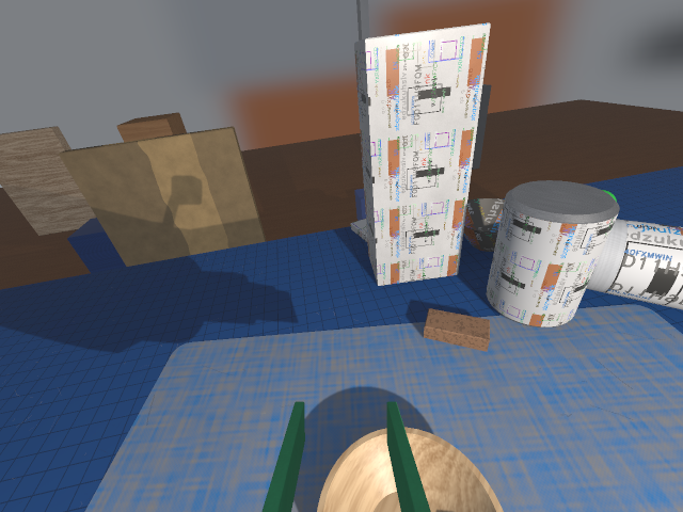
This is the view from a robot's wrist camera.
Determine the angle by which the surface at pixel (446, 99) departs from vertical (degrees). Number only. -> 0
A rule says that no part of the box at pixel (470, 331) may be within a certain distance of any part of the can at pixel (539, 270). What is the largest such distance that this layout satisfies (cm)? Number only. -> 2.3
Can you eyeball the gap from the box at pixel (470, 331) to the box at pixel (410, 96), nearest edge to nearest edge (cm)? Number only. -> 5.9
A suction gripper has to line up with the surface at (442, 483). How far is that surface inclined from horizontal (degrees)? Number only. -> 44
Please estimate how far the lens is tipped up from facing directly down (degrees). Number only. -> 57
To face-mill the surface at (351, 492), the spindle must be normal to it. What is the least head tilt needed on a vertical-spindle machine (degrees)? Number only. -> 45
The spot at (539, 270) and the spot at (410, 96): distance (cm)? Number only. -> 16.9
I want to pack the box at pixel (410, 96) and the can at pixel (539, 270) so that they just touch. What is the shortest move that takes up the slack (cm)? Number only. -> 3.4
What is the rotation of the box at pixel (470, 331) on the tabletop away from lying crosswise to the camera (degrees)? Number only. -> 22
